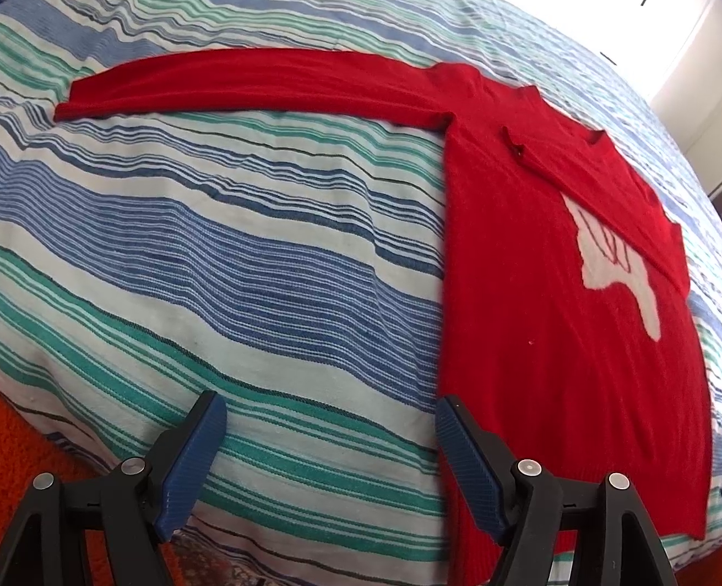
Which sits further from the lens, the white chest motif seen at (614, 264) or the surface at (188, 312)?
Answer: the white chest motif seen at (614, 264)
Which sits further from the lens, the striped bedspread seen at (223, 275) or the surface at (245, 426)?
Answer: the striped bedspread seen at (223, 275)
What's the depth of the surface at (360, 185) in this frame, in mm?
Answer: 191 mm
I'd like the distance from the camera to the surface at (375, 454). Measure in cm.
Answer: 11.8 cm
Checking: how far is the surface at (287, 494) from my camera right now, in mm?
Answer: 98 mm
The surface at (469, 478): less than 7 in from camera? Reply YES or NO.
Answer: YES
